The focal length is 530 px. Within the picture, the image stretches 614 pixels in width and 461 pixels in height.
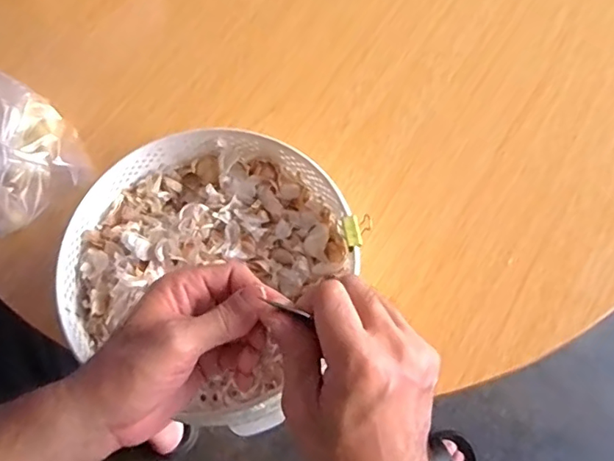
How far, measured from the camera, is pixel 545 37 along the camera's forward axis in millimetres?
570

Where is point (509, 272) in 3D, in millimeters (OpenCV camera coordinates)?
(174, 36, 468)

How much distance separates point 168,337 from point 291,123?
304 millimetres

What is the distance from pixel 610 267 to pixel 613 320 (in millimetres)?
597

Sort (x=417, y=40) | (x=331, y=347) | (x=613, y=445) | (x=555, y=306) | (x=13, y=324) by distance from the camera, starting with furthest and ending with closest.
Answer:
(x=613, y=445) > (x=417, y=40) > (x=13, y=324) > (x=555, y=306) > (x=331, y=347)

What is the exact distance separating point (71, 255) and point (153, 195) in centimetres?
8.7

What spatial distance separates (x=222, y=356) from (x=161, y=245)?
136 millimetres

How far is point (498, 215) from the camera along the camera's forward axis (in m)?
0.49

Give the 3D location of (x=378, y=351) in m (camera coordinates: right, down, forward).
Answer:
(0.037, 0.062, 0.277)

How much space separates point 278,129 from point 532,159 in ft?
0.80

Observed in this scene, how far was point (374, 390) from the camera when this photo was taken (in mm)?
270

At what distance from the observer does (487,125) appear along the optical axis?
0.53 m

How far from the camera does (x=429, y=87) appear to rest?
0.54m

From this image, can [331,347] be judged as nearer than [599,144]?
Yes

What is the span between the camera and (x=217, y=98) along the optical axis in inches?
21.45

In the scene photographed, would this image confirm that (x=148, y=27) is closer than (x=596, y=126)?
No

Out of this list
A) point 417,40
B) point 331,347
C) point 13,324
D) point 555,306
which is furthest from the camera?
point 417,40

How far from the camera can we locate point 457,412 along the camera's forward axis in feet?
3.08

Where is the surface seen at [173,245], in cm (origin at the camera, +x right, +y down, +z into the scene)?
(-11.2, 1.2, 43.7)

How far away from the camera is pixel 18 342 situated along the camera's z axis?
19.86 inches

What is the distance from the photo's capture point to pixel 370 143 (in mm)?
519

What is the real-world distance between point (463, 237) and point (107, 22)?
0.46 metres
